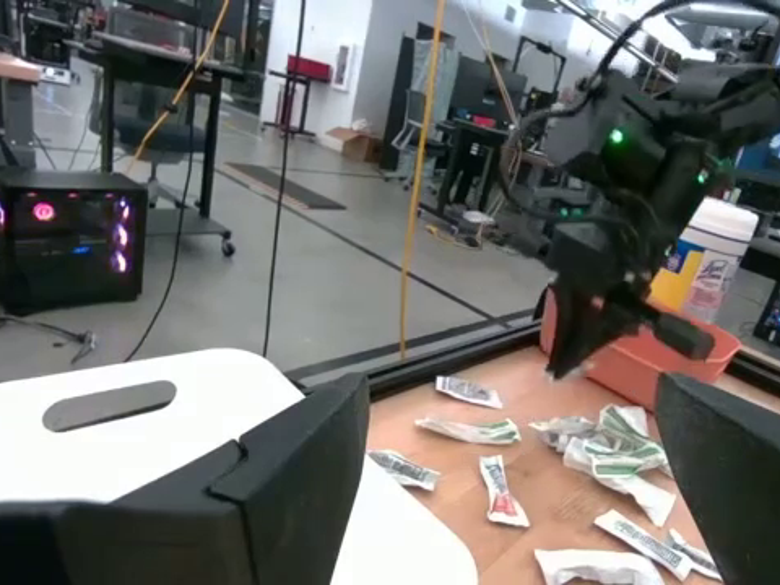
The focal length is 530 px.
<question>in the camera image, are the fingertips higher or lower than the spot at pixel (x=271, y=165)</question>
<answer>The fingertips are lower in the camera image.</answer>
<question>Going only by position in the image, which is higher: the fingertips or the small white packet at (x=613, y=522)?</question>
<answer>In the image, the fingertips appear higher than the small white packet at (x=613, y=522).</answer>
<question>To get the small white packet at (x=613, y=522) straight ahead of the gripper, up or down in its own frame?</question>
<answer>It's down.</answer>
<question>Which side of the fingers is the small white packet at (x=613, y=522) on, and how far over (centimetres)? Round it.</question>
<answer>It's 9 centimetres right.</answer>
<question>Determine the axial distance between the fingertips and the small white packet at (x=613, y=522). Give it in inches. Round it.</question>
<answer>Still 7 inches.</answer>
